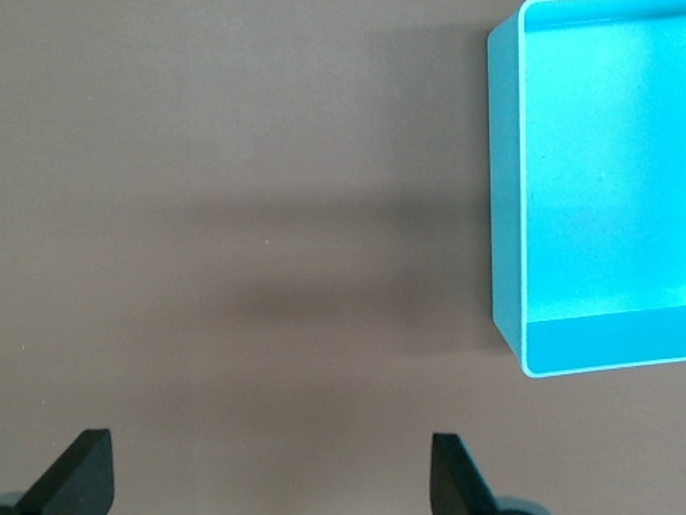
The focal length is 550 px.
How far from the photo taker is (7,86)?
48.8cm

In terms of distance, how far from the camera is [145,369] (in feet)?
1.870

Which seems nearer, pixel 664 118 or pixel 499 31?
pixel 499 31

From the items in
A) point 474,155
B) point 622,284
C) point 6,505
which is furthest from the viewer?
point 622,284

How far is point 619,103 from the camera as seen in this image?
542 mm

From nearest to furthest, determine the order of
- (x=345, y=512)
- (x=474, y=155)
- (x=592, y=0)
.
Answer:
(x=592, y=0) < (x=474, y=155) < (x=345, y=512)

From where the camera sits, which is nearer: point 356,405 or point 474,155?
point 474,155

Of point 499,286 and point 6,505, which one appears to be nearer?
point 6,505

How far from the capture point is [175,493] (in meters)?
0.610

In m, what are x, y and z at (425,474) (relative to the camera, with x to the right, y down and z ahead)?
(0.093, 0.248, 0.630)

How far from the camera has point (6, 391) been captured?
0.563 m

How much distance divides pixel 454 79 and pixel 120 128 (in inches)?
12.75

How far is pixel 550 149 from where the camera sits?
54.8 cm

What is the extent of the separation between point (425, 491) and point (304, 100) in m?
0.456

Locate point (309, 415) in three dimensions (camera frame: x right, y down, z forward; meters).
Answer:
(-0.037, 0.174, 0.599)

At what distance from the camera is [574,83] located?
20.98 inches

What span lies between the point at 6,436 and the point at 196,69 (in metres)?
0.446

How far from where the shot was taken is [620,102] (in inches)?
21.33

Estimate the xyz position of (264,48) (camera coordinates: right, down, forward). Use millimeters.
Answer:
(-73, -195, 501)

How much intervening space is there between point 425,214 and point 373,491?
1.066ft

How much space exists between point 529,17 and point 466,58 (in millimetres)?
68

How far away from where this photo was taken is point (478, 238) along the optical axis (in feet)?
1.854

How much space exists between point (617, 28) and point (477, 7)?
13.7 cm
